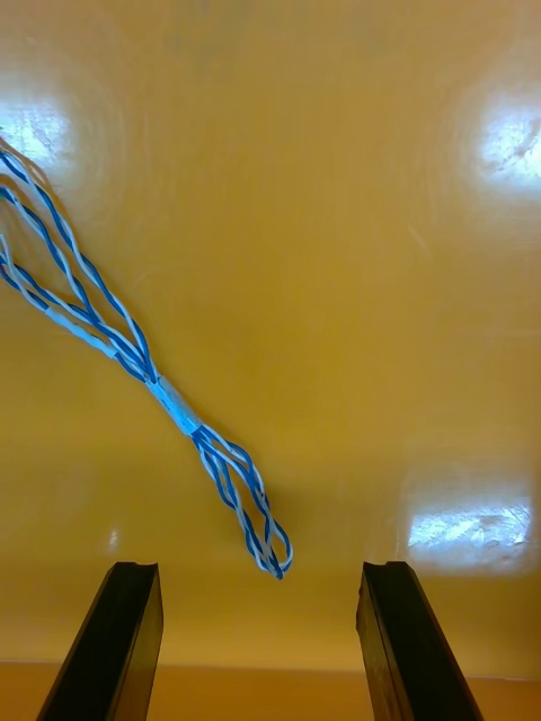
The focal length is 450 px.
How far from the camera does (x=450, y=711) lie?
67 millimetres

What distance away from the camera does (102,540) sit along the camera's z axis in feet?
0.483

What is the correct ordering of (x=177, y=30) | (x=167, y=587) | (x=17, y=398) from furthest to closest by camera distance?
(x=167, y=587), (x=17, y=398), (x=177, y=30)

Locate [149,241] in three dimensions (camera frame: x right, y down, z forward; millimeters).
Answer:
(-29, -31, 117)

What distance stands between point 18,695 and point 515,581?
7.04 inches

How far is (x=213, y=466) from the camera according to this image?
0.449 feet

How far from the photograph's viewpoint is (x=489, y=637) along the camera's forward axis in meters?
0.158

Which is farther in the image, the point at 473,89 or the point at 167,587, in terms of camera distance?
the point at 167,587

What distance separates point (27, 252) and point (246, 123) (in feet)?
0.219

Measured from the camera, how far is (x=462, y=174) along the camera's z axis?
4.35 inches

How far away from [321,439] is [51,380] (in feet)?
0.269

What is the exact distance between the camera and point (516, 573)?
14.9 cm

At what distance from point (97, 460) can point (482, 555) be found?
5.10 inches

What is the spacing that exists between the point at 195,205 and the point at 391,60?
0.057 metres

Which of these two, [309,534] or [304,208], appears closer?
[304,208]

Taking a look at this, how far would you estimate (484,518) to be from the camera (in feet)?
0.466

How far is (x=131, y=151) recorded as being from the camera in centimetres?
11.0

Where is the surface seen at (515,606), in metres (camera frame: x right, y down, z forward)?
(0.089, 0.086, 0.153)

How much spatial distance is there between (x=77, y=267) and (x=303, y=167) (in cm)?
6.5

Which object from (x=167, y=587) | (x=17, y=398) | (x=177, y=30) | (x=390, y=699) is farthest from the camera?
(x=167, y=587)

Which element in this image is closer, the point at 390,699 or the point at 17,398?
the point at 390,699

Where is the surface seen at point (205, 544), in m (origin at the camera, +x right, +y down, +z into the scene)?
(-0.018, 0.061, 0.147)

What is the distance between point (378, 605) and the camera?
8.7cm
